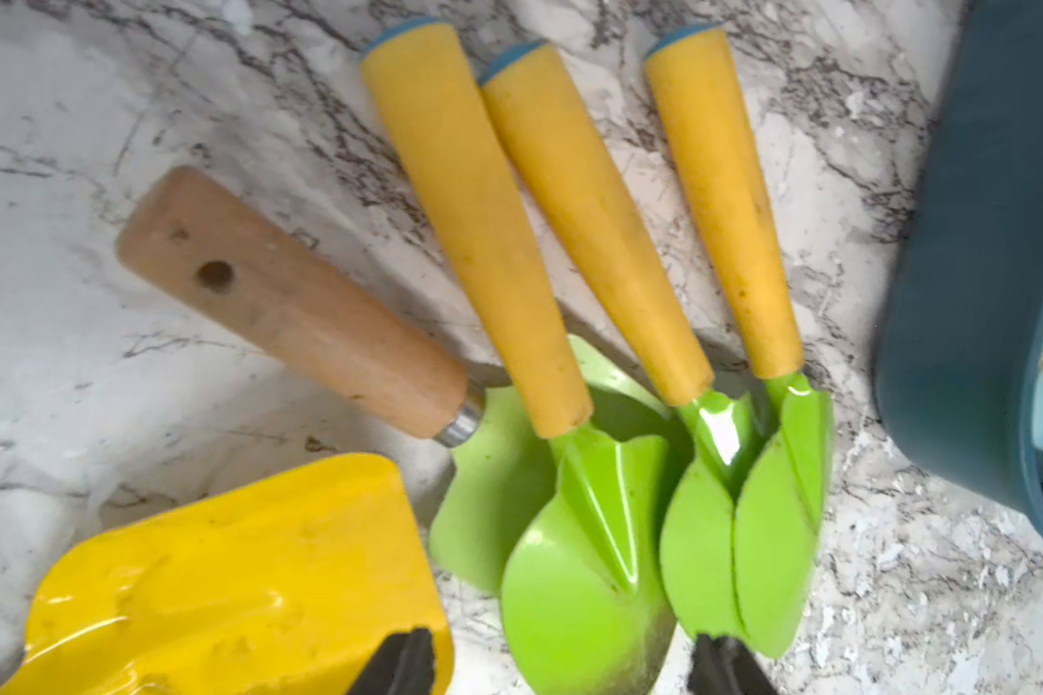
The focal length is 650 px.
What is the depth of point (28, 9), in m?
0.139
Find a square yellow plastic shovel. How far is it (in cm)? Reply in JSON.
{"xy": [229, 613], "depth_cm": 15.4}
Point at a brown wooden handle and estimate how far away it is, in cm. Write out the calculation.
Pixel: (288, 302)
Opposite edges: (139, 203), (457, 415)
Span in the image = √((457 − 139)² + (415 − 203)²) = 382 px
Actual span ≈ 8.0 cm
Depth = focal length × actual span ÷ span in the image = 650 × 8.0 ÷ 382 = 13.6 cm
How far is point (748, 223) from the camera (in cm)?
19.2
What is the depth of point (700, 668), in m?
0.091
